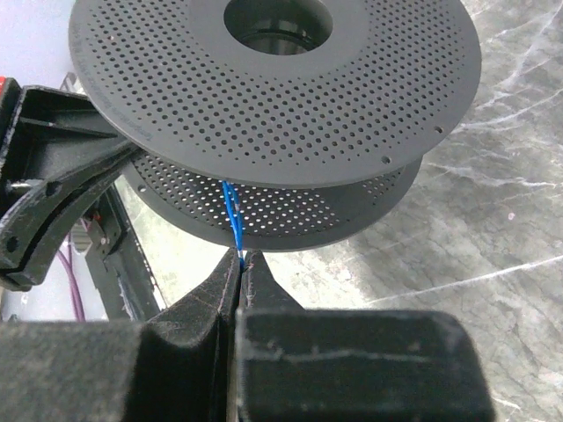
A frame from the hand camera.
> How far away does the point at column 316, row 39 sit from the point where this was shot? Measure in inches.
8.1 inches.
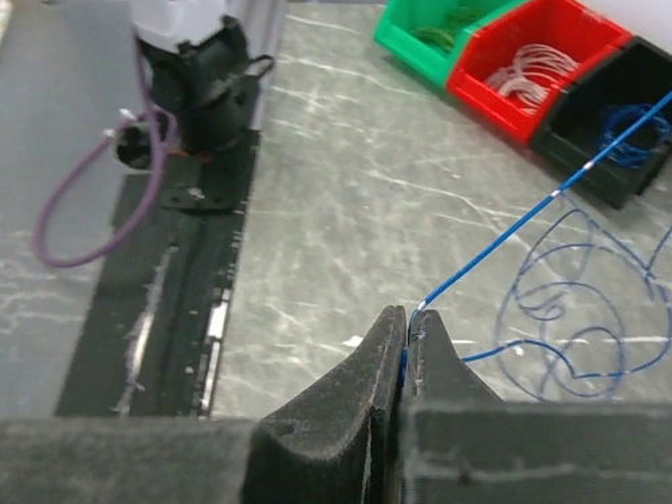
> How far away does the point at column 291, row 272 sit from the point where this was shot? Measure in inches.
21.9 inches.
